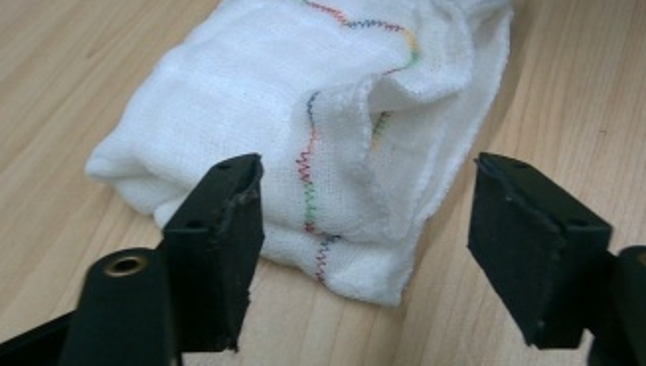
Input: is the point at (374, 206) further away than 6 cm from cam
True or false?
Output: true
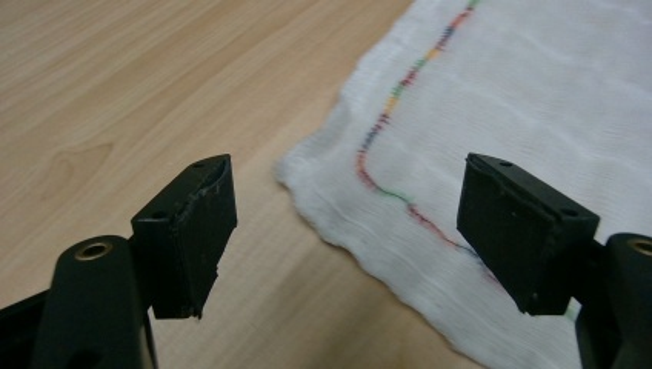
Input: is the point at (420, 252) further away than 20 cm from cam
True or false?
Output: false
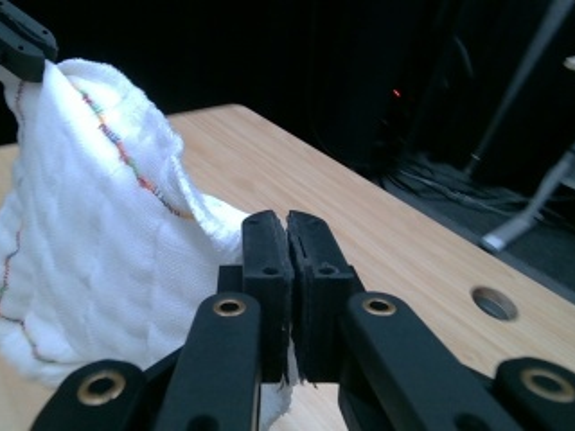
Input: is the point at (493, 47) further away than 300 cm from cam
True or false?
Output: false
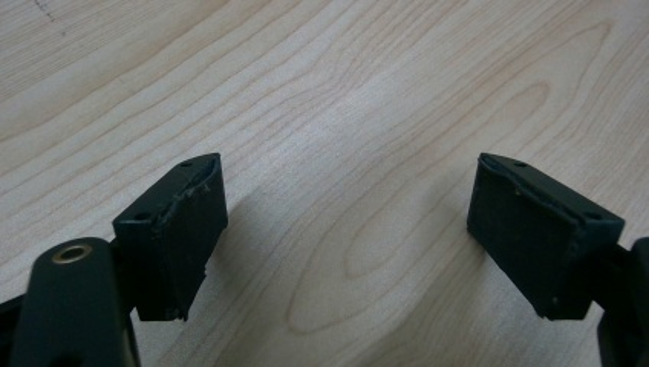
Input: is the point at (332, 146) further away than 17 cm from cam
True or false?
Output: false
